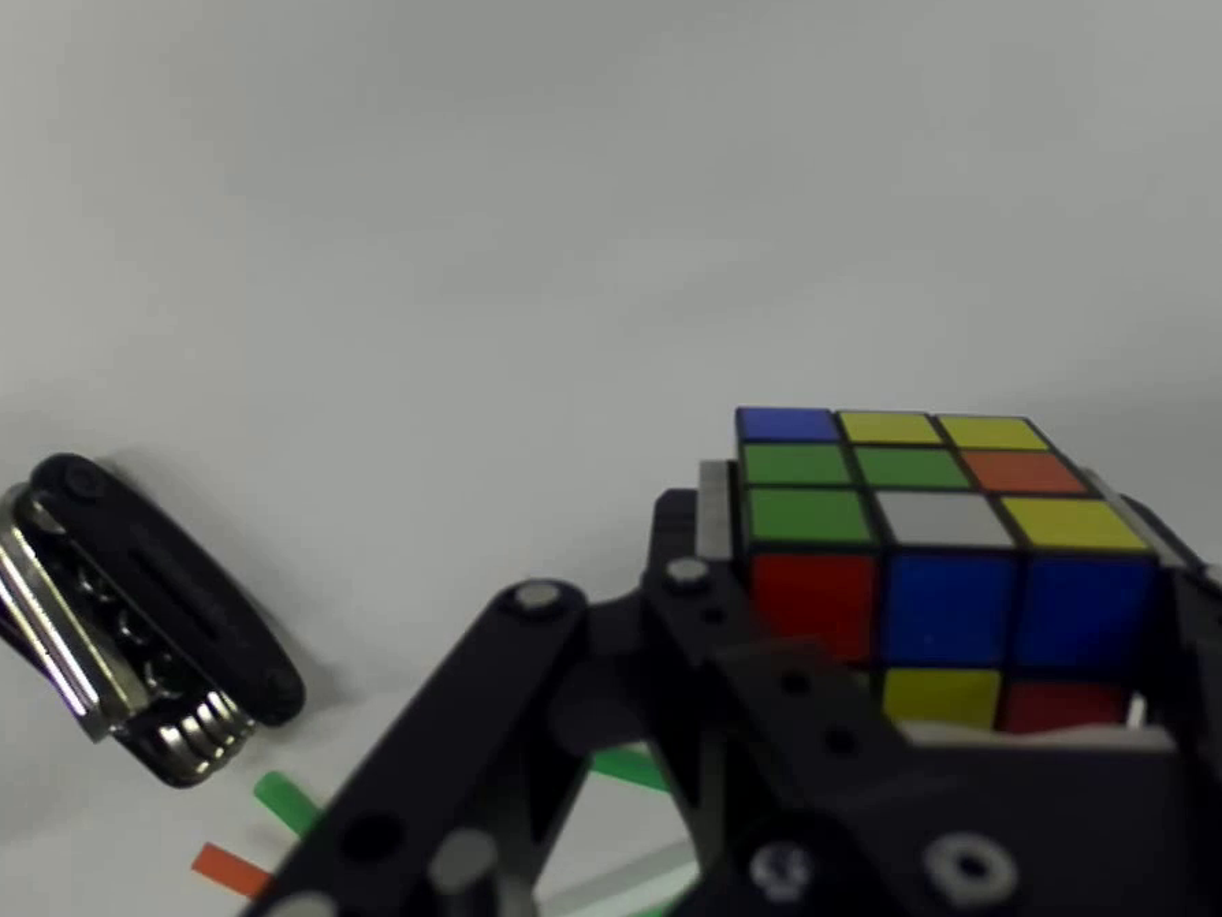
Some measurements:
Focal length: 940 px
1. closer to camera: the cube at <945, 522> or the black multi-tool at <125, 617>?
cube
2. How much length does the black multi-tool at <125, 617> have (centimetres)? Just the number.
8.7
